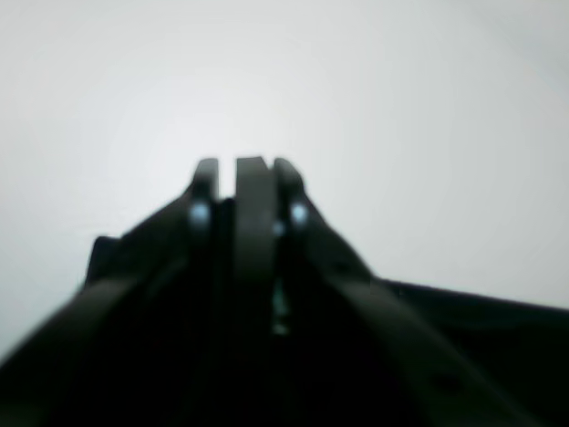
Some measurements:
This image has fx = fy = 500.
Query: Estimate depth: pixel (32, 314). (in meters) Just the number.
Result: 0.162
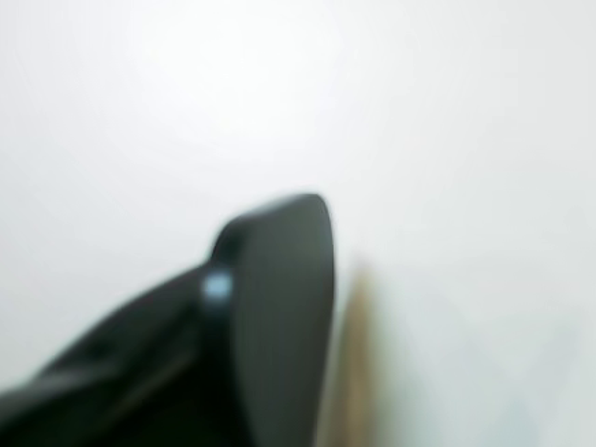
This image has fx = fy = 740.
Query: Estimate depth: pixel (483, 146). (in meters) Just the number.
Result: 0.130
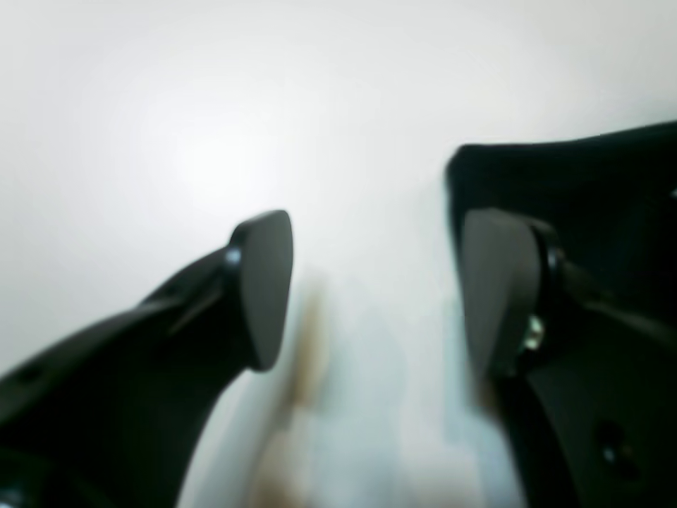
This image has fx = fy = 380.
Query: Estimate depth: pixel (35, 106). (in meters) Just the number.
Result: 0.139
